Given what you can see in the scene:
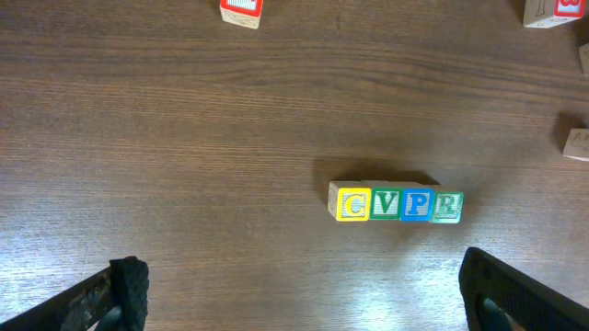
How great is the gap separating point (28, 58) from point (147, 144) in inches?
4.31

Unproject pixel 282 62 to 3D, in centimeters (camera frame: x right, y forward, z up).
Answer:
(-1.2, 26.4, 9.2)

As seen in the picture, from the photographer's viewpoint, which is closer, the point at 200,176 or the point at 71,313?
the point at 71,313

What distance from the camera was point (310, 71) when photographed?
0.27 m

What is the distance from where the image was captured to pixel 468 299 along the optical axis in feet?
0.28

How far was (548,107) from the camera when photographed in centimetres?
31.1

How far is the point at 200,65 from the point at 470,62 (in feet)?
0.84

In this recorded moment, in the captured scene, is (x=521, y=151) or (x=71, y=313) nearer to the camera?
(x=71, y=313)

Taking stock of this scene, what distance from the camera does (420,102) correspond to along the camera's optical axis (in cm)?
28.9

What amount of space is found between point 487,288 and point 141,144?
0.26 m

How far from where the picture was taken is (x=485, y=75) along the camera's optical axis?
296mm

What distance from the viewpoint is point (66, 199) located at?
10.02 inches

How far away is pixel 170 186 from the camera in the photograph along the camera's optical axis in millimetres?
266

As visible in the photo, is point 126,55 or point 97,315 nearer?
point 97,315

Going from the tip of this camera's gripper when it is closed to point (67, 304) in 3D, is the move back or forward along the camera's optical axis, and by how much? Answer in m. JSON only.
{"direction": "back", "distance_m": 0.031}

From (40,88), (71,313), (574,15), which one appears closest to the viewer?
(71,313)

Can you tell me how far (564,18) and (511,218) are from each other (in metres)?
0.20

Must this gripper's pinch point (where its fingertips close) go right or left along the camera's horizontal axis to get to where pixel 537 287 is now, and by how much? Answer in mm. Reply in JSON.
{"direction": "right", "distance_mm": 55}

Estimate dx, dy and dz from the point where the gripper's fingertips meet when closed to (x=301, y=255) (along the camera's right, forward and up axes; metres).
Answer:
(0.007, 0.200, -0.054)

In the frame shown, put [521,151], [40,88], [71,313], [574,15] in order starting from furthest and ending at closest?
[521,151]
[574,15]
[40,88]
[71,313]

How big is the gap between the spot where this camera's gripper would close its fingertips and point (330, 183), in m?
0.19

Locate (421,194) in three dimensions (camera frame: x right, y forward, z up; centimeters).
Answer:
(11.5, 27.0, -2.5)

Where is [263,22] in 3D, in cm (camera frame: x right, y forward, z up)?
(-2.7, 25.7, 12.4)

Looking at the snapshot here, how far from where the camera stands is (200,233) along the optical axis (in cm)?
27.7

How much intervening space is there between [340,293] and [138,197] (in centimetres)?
21.7

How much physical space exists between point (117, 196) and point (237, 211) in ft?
0.35

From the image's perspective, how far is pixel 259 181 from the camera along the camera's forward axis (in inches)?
10.93
